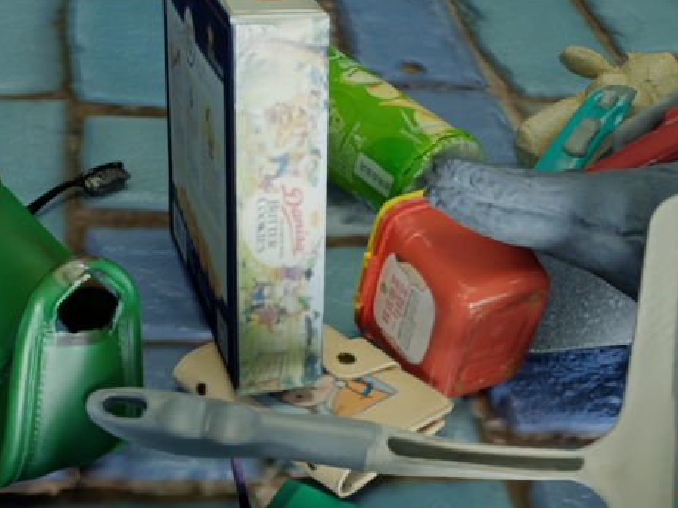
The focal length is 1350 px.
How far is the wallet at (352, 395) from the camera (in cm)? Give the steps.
Edges: (191, 350), (374, 478)
Actual span: about 10.7 cm
Apparent span = sqrt((374 - 191)^2 + (478 - 350)^2) = 223 px
Depth = focal length * actual span / apparent span = 1350 * 10.7 / 223 = 64.8 cm
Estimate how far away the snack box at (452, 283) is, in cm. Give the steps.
Edges: (363, 257), (529, 346)
Actual span: about 9.5 cm
Apparent span = sqrt((529 - 363)^2 + (346 - 257)^2) = 188 px
Depth = focal length * actual span / apparent span = 1350 * 9.5 / 188 = 68.2 cm
